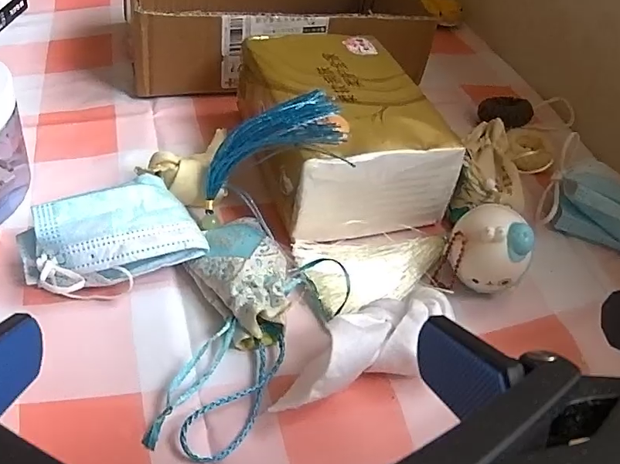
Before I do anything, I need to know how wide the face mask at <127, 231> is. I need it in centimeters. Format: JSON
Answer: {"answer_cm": 4.8}
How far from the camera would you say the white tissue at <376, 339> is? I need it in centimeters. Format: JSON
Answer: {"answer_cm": 23.1}
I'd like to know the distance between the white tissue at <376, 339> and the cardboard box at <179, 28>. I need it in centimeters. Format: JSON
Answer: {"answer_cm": 24.8}
